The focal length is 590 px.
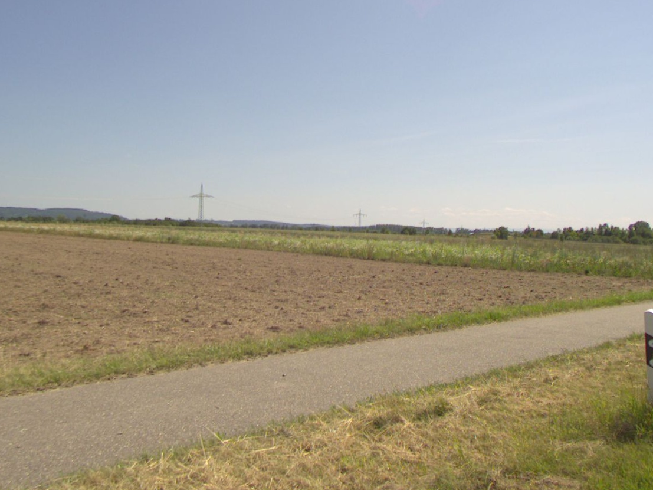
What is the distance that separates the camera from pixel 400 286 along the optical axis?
2243 centimetres

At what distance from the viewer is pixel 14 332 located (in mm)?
10819

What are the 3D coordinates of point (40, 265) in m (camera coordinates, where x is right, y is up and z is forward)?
(-13.34, -0.92, 26.50)

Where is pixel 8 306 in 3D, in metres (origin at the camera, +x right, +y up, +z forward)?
(-7.49, -1.39, 13.35)

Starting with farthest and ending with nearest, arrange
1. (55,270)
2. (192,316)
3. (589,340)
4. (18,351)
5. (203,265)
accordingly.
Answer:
(203,265), (55,270), (192,316), (589,340), (18,351)

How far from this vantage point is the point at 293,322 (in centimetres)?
1307

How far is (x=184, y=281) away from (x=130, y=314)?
26.8 ft

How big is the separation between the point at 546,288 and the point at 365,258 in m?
19.6

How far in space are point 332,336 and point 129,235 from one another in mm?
55153

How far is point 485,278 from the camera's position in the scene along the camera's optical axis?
27.6 metres

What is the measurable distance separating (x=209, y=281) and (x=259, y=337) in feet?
38.7

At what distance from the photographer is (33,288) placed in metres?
17.8

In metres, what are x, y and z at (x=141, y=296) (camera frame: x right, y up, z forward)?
(-5.21, -1.40, 16.24)

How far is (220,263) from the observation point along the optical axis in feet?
110

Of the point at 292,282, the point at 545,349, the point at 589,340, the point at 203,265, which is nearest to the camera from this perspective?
the point at 545,349

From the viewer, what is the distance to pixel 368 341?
10.4 m

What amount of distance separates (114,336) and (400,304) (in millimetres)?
8705

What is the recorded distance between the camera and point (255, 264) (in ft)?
109

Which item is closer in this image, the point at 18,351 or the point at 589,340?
the point at 18,351

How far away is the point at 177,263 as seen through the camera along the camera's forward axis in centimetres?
3063

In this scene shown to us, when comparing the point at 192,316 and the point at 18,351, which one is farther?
the point at 192,316

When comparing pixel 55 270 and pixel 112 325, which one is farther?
pixel 55 270

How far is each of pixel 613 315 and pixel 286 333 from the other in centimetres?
951
